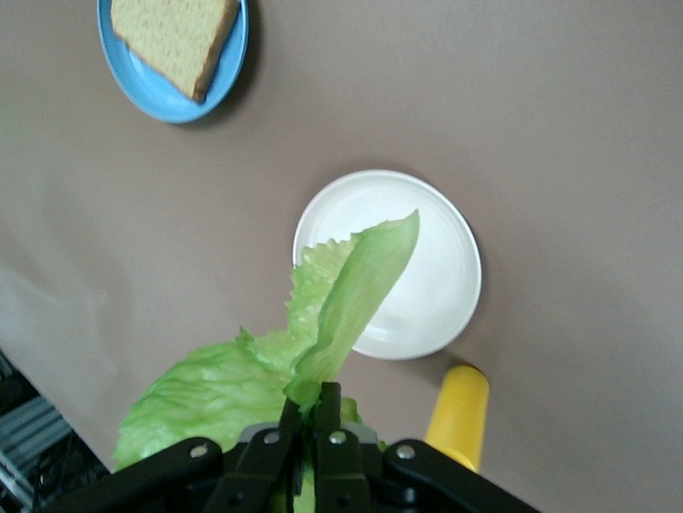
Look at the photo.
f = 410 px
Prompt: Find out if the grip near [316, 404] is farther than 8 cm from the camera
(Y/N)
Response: Y

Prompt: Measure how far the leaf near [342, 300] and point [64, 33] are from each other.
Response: ~59.7 cm

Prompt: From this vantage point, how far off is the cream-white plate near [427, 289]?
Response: ~42.7 cm

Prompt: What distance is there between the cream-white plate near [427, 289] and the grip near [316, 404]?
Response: ~29.9 cm

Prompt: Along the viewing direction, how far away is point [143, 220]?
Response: ~55.8 cm

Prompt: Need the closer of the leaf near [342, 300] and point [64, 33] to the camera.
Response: the leaf near [342, 300]

